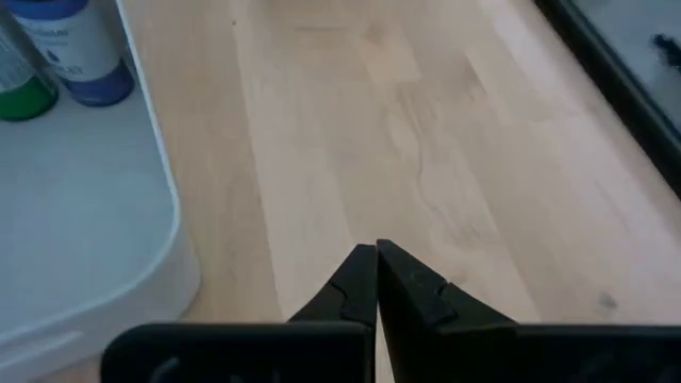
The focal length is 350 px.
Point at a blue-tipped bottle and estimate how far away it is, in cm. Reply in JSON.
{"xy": [62, 25], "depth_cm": 15.9}
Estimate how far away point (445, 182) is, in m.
0.227
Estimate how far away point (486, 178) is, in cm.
23.4
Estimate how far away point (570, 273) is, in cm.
21.1
